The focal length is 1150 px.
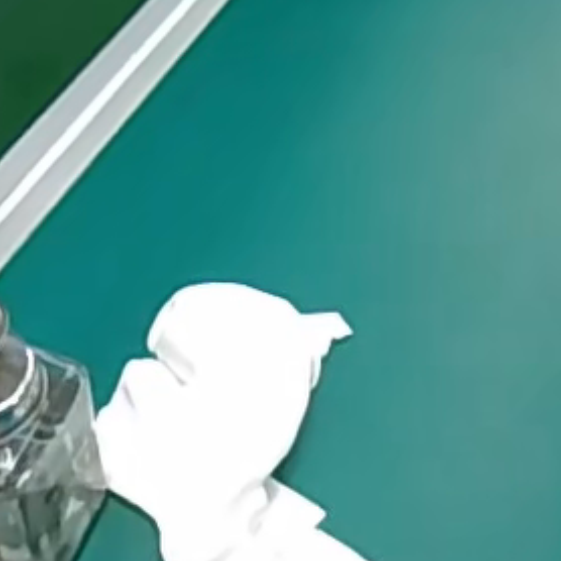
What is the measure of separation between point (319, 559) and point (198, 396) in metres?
0.071

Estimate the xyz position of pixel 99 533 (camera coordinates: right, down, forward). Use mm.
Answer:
(-65, 91, 417)

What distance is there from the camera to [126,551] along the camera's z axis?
413mm

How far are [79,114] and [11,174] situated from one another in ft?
0.168

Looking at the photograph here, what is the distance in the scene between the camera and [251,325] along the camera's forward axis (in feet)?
1.493

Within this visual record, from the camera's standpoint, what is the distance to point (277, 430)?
0.416 meters

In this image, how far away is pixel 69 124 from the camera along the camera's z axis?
56.9 cm

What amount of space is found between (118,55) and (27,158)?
8.7cm

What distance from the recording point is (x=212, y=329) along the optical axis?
0.444 m

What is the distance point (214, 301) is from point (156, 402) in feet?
0.170

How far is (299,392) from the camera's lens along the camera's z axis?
42.6 cm

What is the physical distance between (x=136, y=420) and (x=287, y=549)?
2.87 inches

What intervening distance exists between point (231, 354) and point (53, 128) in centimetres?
19.5

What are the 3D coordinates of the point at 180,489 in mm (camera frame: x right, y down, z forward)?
(-36, 74, 413)

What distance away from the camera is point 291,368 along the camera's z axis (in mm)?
438

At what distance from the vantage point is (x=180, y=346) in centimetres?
43.5

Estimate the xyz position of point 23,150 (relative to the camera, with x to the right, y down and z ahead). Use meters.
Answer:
(-0.127, -0.064, 0.557)

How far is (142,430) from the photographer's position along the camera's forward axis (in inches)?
16.78
